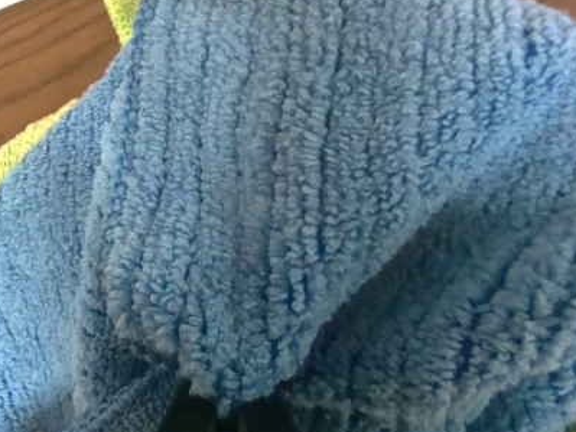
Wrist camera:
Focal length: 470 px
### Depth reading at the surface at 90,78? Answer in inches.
7.5 inches

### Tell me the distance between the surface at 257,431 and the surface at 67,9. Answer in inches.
8.1 inches

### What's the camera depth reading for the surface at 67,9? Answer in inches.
7.8 inches

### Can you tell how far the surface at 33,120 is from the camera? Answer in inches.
7.2 inches

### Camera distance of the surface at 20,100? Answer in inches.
7.3 inches

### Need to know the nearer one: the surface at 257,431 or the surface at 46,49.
the surface at 257,431

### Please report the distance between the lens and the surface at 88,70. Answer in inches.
7.5 inches

